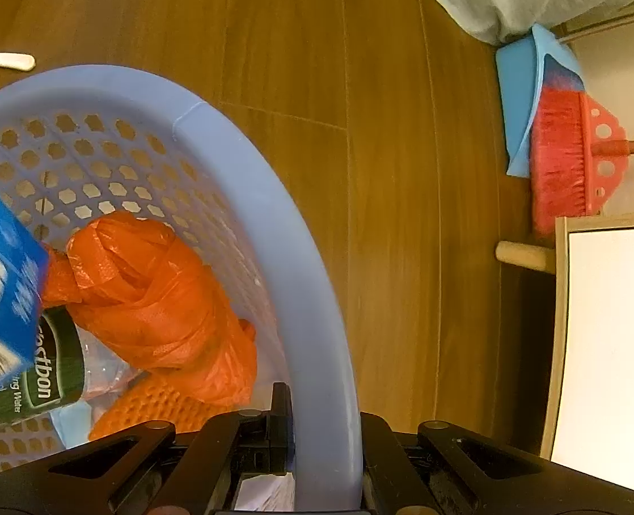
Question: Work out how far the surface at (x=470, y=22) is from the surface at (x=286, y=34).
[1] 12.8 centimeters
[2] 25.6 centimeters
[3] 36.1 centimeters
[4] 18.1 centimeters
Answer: [3]

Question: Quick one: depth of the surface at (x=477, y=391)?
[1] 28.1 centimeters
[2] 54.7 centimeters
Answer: [2]

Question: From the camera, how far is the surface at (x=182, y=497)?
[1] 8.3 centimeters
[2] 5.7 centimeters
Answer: [2]

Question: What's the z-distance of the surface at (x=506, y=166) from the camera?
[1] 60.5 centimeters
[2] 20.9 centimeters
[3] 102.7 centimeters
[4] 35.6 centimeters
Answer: [1]

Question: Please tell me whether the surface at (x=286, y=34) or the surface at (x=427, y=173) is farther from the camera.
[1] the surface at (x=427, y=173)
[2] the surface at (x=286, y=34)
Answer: [1]

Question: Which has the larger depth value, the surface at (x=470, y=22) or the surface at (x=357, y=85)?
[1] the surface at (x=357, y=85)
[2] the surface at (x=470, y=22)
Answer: [2]

